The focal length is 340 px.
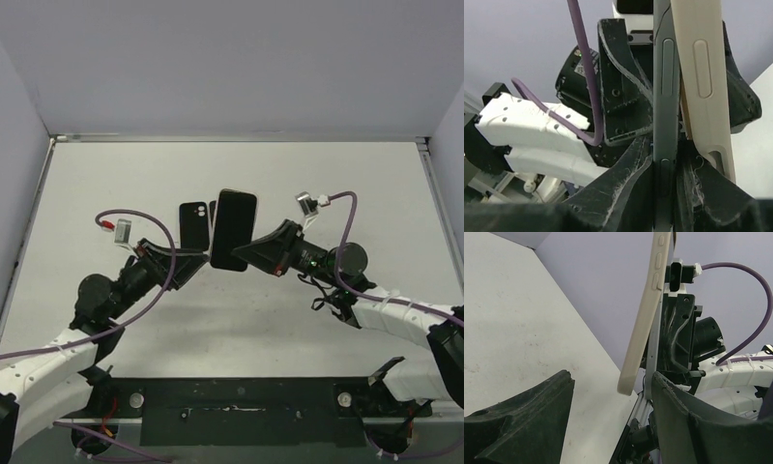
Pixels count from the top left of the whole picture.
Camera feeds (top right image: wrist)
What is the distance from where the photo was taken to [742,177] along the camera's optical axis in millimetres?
529

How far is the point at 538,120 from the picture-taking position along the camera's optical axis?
0.465 metres

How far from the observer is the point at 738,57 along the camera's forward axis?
0.700m

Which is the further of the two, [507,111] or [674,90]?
[507,111]

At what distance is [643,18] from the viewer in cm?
30.0

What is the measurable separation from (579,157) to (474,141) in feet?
0.505

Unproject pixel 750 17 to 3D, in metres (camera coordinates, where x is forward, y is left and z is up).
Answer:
(0.657, -0.271, 0.202)

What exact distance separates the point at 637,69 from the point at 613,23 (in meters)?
0.059

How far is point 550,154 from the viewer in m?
0.508

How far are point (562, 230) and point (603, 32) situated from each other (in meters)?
0.241

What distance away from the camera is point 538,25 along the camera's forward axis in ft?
2.336

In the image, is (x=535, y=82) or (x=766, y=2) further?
(x=535, y=82)

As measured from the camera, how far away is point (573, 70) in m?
0.347

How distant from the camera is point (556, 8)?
0.691m

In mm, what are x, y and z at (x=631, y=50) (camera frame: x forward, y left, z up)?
(277, -12, 53)

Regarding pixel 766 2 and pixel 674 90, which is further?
pixel 766 2

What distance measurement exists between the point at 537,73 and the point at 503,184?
8.496 feet
